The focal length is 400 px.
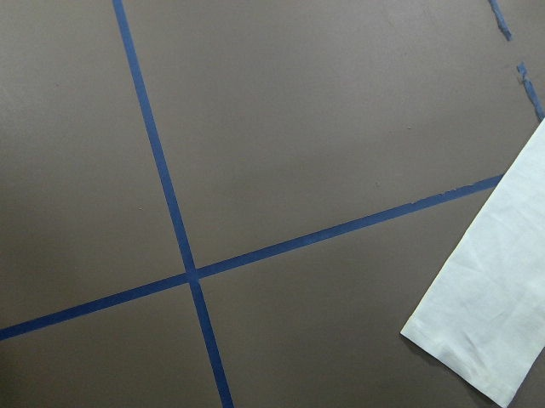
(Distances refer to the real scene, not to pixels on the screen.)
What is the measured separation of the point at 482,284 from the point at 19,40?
0.54 m

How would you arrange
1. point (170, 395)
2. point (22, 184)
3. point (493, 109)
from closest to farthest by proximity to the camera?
point (170, 395)
point (22, 184)
point (493, 109)

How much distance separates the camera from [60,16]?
422 mm

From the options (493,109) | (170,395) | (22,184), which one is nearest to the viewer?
(170,395)

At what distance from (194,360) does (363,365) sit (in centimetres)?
15.9

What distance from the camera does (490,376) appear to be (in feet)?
1.23

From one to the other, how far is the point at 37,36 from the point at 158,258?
271 millimetres

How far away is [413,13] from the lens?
0.44 metres

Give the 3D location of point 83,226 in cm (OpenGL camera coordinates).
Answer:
(-18.5, -2.0, -38.7)

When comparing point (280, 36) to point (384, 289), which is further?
point (280, 36)

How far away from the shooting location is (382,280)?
15.33 inches

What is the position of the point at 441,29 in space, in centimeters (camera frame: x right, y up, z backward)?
(18.6, 19.6, -43.6)

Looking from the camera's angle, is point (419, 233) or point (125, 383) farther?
point (419, 233)

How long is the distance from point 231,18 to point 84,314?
1.109 ft

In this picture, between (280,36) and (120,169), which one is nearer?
(120,169)

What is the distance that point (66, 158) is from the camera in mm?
397

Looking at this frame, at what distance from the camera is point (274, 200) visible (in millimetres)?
398

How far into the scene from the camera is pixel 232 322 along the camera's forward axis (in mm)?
378

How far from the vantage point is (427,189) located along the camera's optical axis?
1.331 ft

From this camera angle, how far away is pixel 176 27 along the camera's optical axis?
0.42 m

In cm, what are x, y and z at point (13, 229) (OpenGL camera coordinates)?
(-25.2, -2.2, -38.4)

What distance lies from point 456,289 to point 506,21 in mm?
304

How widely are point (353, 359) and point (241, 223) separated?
0.556 feet
